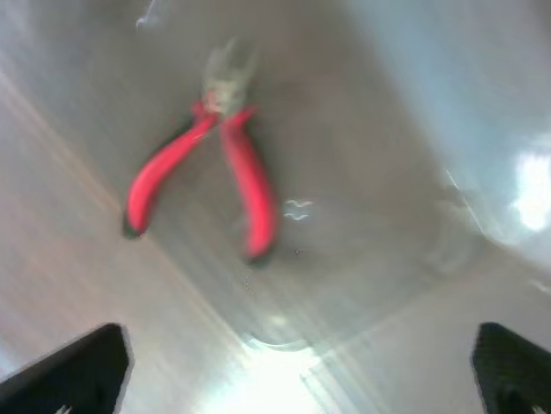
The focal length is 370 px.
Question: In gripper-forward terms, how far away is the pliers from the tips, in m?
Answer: About 0.127 m

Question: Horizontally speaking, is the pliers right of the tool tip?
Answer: No

